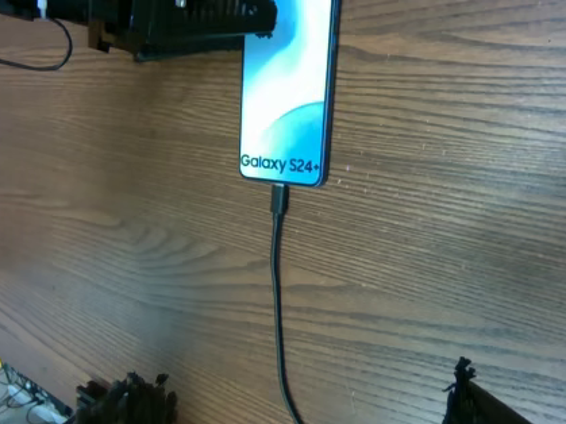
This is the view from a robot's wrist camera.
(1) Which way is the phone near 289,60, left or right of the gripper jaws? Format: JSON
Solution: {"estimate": "left"}
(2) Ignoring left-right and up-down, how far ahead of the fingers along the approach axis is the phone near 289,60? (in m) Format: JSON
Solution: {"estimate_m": 0.251}
